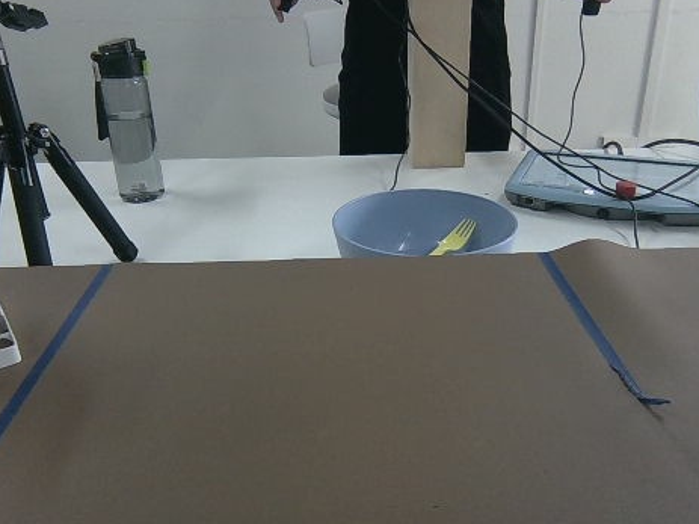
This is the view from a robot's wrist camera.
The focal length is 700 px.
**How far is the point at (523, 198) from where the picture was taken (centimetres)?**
roughly 102.8 centimetres

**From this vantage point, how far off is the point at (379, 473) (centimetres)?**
roughly 38.5 centimetres

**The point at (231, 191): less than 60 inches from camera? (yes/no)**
yes

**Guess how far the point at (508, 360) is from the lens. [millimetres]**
roughly 484 millimetres

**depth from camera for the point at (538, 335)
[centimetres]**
roughly 51.2 centimetres

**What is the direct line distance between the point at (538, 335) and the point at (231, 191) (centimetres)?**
roughly 71.4 centimetres

